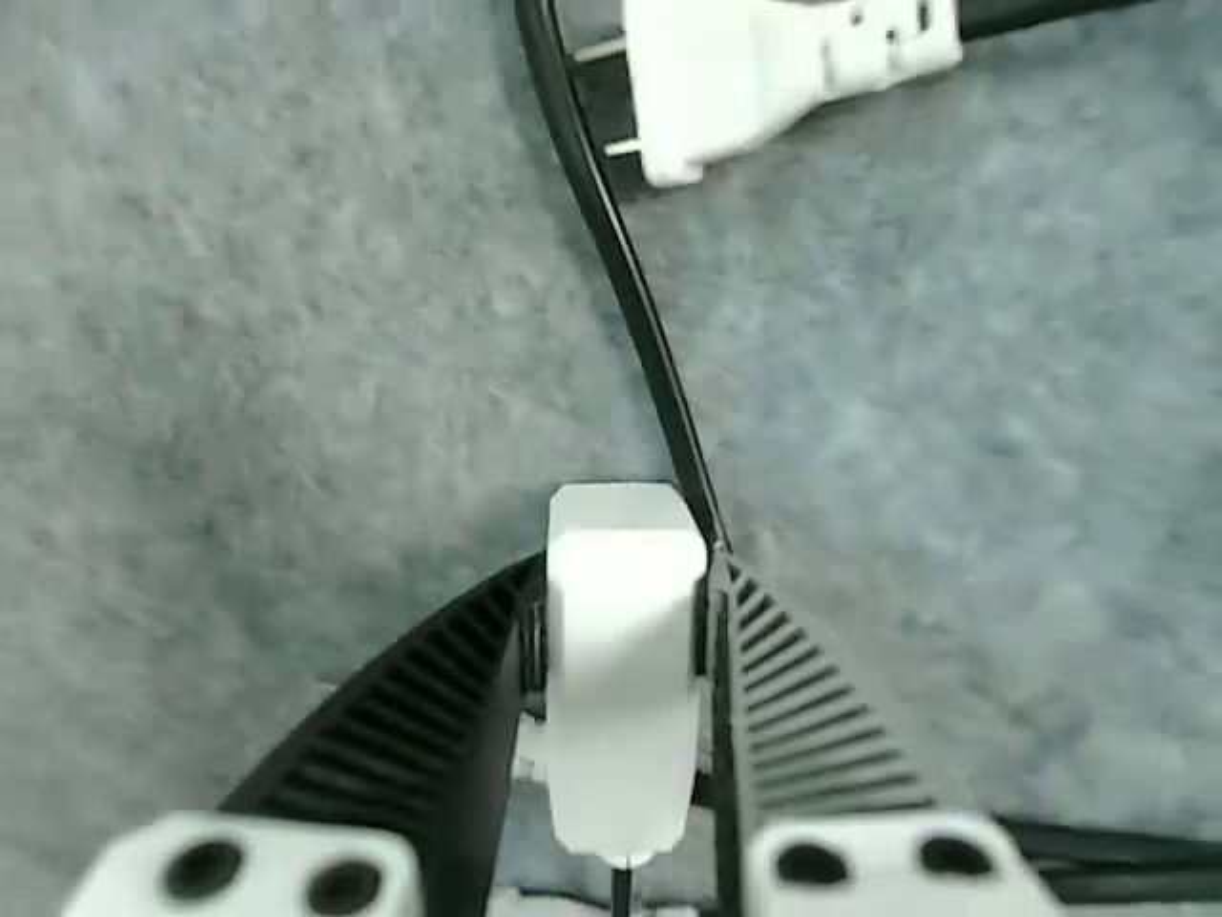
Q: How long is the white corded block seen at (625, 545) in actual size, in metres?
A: 0.059 m
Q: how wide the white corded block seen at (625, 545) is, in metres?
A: 0.020 m
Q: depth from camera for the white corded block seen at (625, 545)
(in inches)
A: 4.5 in
